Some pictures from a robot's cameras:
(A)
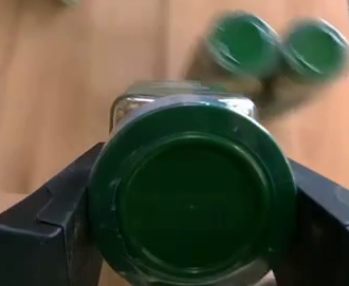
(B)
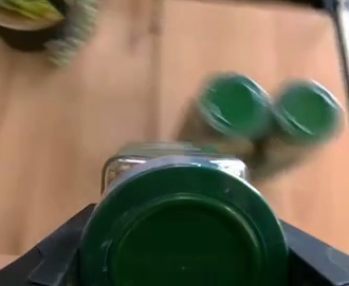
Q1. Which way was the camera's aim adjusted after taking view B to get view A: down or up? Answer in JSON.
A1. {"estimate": "down"}

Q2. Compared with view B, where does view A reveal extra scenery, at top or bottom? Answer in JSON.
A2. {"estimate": "bottom"}

